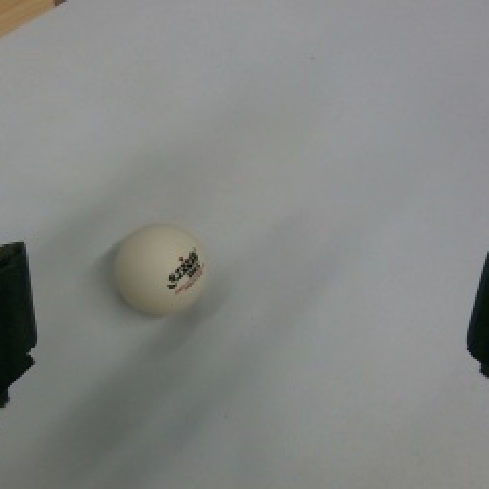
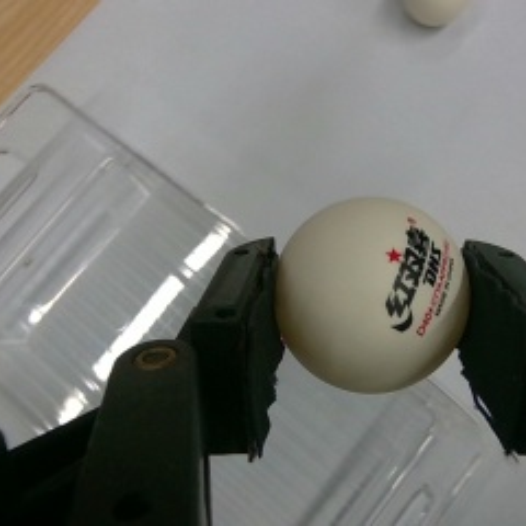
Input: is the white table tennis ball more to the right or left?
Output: Right
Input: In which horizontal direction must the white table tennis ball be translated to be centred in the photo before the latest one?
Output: Right
